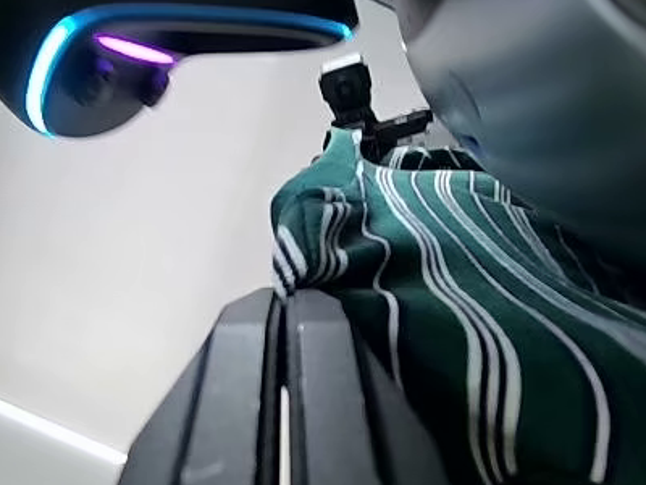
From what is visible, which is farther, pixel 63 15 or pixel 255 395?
pixel 63 15

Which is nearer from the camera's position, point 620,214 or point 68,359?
point 620,214

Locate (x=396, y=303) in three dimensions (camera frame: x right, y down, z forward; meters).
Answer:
(0.013, 0.011, 0.092)

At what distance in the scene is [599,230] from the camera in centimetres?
9.7

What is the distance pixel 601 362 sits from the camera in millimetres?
78

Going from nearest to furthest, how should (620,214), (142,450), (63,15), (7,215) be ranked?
(142,450) < (620,214) < (63,15) < (7,215)

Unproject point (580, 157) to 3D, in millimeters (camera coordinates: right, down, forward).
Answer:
(51, -17, 103)

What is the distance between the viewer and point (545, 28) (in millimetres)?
109

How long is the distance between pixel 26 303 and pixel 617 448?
1.052 metres

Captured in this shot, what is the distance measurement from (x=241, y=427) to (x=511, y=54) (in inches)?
4.17

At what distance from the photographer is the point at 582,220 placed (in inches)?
3.88

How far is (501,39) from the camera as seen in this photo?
4.80 inches

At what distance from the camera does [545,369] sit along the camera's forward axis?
0.080 meters

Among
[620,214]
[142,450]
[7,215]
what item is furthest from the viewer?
[7,215]

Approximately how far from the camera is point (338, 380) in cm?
6.6

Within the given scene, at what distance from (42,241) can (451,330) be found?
972mm

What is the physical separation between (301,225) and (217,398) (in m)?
0.048

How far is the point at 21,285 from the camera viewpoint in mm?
904

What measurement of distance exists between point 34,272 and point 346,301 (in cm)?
98.4

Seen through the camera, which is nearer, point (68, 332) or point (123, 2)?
point (123, 2)

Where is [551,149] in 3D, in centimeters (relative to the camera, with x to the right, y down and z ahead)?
(5.5, -2.3, 12.6)

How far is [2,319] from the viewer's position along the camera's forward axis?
36.19 inches

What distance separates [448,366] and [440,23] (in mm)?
93
